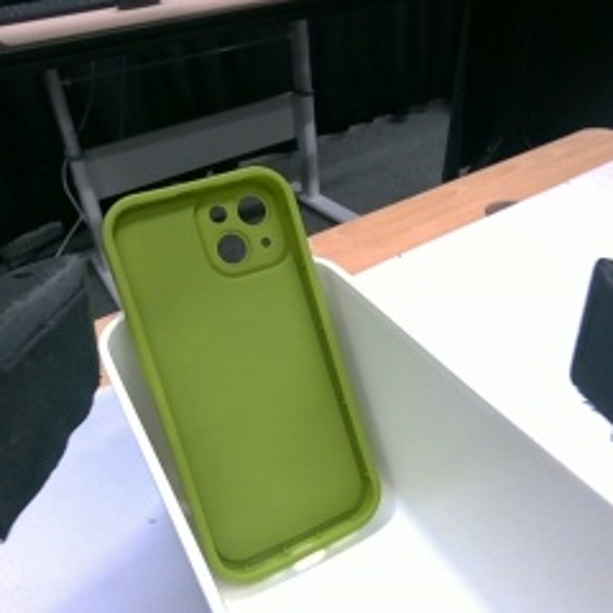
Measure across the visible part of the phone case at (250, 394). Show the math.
True size ≈ 15.3 cm
Edges: (187, 184), (300, 558)
Size in pixels = √((300 - 187)² + (558 - 184)²) = 391 px
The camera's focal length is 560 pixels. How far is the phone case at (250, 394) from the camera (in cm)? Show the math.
Depth = focal length × true size / size in pixels = 560 × 15.3 / 391 = 21.9 cm
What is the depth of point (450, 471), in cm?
19.3
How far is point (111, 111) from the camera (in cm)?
174.0
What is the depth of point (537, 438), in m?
0.15
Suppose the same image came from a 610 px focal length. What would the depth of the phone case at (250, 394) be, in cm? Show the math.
Depth = focal length × true size / size in pixels = 610 × 15.3 / 391 = 23.9 cm
